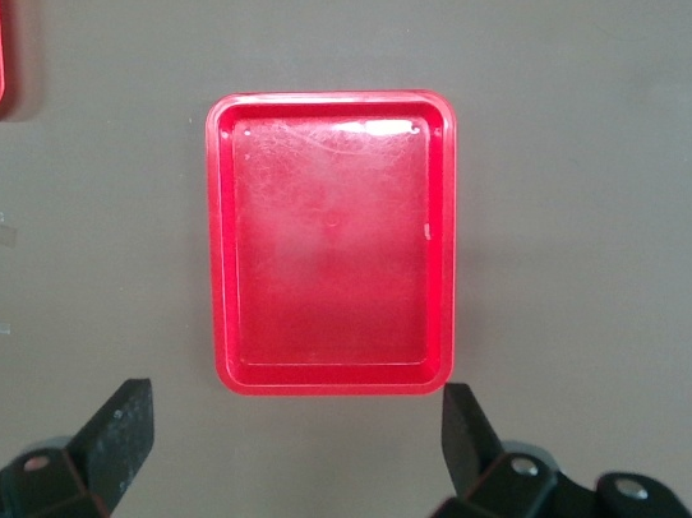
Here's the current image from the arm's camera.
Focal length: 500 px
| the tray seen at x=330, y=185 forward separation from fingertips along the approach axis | 0.401 metres |
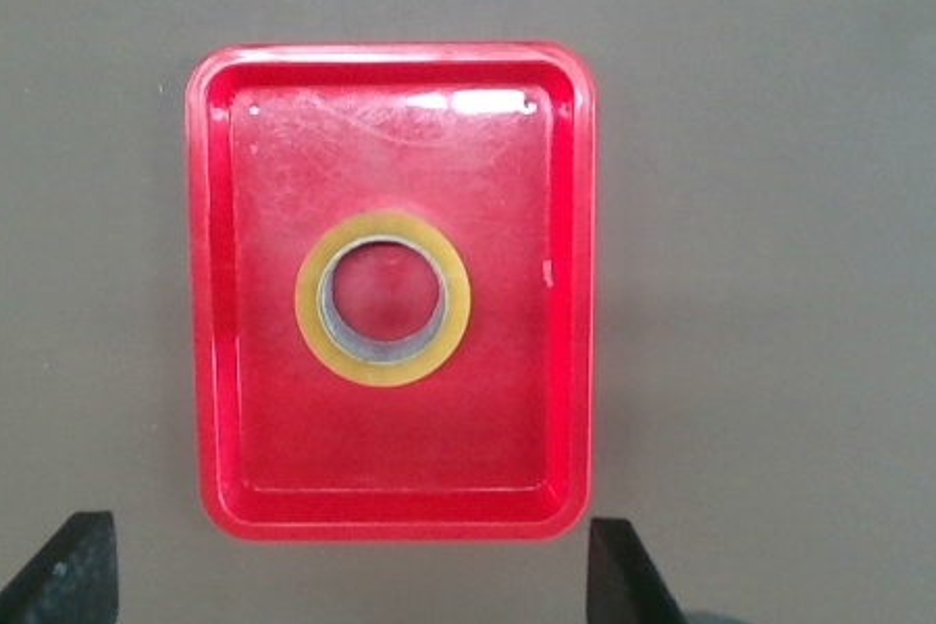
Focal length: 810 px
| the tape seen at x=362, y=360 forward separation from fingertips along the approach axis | 0.347 metres |
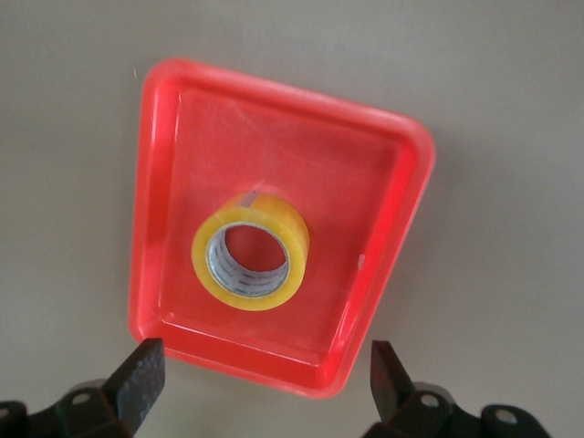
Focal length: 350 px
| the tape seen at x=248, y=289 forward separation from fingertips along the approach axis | 0.202 metres |
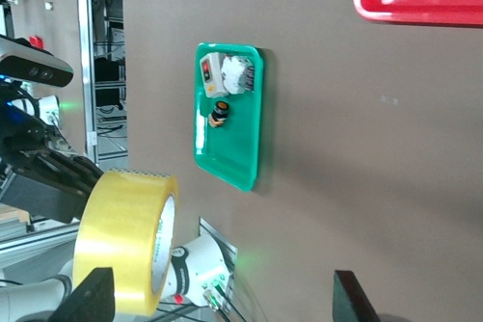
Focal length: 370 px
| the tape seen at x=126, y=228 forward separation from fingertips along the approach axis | 0.109 metres |
